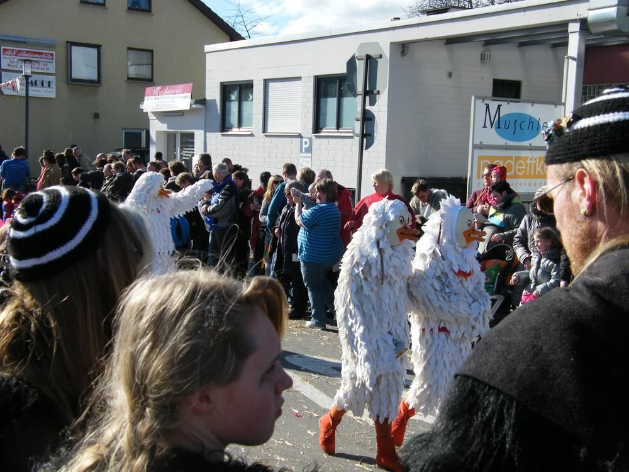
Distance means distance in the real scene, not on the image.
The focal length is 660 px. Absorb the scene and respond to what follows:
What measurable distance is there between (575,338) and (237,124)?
17.4 metres

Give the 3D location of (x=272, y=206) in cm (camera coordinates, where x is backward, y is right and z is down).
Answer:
(-959, -61, -43)

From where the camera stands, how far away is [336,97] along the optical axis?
15117 mm

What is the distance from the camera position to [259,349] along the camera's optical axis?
1488mm

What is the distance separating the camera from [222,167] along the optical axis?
1034 cm

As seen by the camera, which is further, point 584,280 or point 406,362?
point 406,362

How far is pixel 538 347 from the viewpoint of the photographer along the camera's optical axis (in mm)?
1336

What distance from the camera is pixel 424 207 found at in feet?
31.9

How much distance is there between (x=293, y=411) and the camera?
18.3ft

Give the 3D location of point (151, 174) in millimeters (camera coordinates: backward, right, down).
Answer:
(-7195, -1767, -673)

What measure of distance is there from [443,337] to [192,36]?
28.8 meters

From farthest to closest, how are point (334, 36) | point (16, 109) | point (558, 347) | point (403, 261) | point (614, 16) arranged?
point (16, 109) → point (334, 36) → point (614, 16) → point (403, 261) → point (558, 347)

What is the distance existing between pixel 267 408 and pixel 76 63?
96.3 ft

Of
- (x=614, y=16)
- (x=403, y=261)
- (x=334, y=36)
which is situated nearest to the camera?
(x=403, y=261)

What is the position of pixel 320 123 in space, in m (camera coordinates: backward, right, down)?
(-15.66, 0.14, -2.67)

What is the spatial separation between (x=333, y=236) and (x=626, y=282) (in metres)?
7.01

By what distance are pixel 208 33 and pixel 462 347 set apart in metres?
29.1

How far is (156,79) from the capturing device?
2969 centimetres

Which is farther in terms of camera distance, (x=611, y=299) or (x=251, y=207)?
(x=251, y=207)

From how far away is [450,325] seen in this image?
15.0 feet

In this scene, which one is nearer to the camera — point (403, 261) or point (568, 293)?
point (568, 293)

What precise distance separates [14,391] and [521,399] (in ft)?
4.02

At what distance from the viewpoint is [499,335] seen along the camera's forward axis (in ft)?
4.61
